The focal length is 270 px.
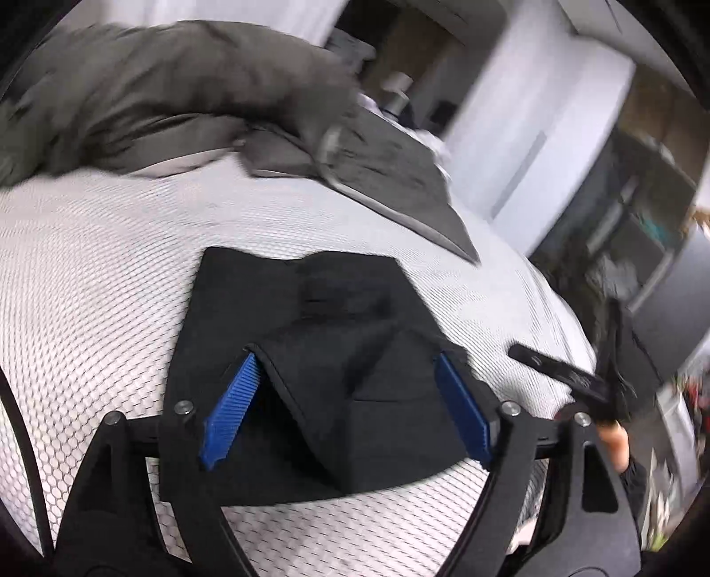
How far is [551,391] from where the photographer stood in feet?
1.38

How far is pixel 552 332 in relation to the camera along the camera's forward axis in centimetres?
63.7

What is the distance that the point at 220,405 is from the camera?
0.07 meters

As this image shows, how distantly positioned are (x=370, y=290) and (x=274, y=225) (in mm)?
219

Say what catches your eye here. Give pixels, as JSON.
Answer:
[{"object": "black pants", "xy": [337, 354]}, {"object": "white honeycomb mattress", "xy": [88, 310]}]

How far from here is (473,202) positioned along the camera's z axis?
7.385 feet

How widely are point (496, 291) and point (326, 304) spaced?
21.53 inches

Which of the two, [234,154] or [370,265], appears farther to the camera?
[234,154]

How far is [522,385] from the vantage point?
1.342 feet

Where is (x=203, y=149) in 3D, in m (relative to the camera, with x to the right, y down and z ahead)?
(-0.329, -0.305, 0.502)

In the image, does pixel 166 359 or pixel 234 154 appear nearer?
pixel 166 359

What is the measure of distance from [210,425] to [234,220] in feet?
1.38

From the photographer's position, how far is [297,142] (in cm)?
65.1

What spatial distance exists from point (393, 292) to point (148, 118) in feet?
1.93

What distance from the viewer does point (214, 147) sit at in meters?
0.53

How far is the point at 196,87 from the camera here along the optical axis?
1.385 ft

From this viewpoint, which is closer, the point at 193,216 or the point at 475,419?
the point at 475,419

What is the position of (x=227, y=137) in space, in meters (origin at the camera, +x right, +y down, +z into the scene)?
(-0.302, -0.368, 0.565)
